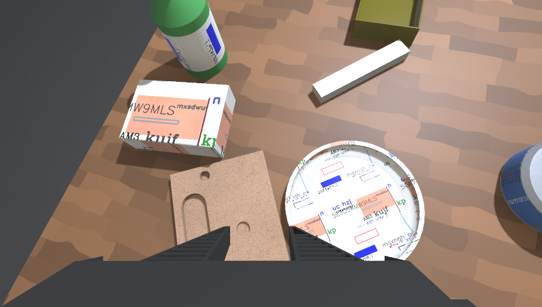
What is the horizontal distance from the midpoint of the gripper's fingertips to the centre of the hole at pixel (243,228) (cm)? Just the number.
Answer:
4
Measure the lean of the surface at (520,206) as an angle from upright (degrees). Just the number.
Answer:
0
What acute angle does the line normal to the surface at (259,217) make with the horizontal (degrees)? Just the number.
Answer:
90
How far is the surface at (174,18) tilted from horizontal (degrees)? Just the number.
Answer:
56
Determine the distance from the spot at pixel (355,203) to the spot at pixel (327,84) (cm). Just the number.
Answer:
14
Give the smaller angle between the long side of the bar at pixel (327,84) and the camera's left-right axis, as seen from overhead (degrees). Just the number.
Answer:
27
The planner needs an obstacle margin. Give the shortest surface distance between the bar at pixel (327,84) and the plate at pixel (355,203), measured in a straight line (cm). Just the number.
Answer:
6
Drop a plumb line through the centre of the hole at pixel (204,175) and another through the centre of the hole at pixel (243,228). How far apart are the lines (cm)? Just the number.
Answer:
7
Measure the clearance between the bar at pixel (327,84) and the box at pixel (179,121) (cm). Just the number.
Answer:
9
